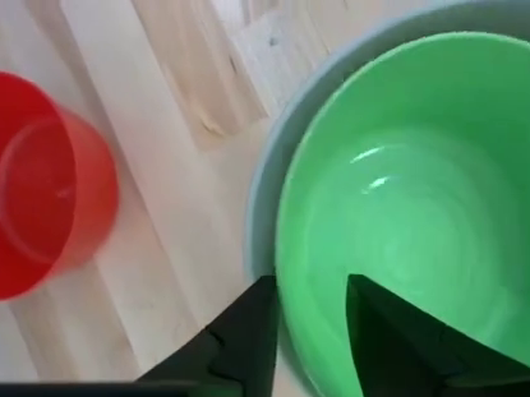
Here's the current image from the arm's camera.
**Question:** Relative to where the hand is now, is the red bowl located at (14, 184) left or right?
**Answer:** left

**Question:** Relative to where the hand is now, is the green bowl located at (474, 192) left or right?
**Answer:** right

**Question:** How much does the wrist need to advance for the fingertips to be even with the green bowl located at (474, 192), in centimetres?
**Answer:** 4.3cm

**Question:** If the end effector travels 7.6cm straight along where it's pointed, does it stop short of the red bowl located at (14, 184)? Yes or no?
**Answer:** yes

